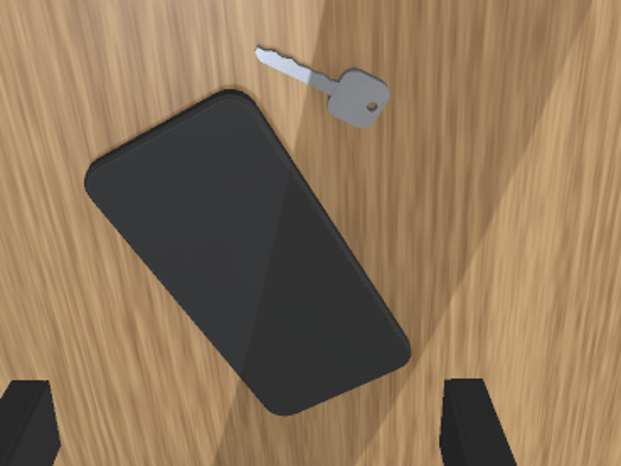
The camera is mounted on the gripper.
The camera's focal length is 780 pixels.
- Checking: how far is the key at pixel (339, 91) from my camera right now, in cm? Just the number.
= 28.9
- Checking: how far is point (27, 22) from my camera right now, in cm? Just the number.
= 27.2
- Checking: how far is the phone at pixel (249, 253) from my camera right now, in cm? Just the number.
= 32.1
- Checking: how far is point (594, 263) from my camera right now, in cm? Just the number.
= 34.3
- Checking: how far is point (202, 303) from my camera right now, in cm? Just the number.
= 33.3
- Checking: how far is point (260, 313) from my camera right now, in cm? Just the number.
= 33.8
